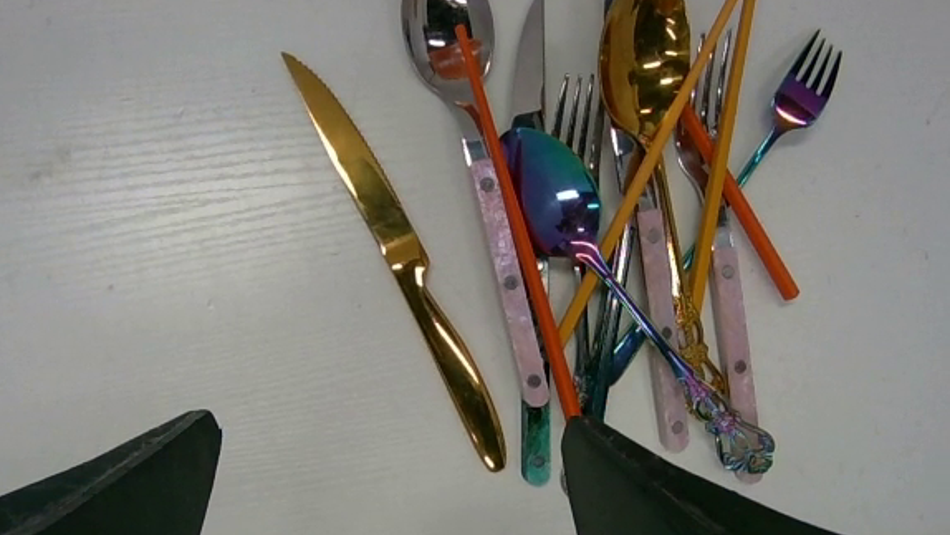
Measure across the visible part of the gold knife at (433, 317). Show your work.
True size ≈ 20.5 cm
Endpoints: (308, 68), (505, 460)
Apparent size = √((505 − 308)² + (460 − 68)²) = 439 px
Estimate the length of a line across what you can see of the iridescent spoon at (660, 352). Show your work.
True size ≈ 20.3 cm
Endpoints: (515, 140), (750, 482)
Apparent size = √((750 − 515)² + (482 − 140)²) = 415 px
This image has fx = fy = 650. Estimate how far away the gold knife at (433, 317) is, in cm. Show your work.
Distance = focal length × true size / apparent size = 650 × 20.5 / 439 = 30.4 cm
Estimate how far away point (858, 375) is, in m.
0.324
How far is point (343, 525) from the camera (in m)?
0.301
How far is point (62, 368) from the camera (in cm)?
28.9
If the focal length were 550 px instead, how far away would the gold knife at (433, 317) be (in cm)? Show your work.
Distance = focal length × true size / apparent size = 550 × 20.5 / 439 = 25.7 cm
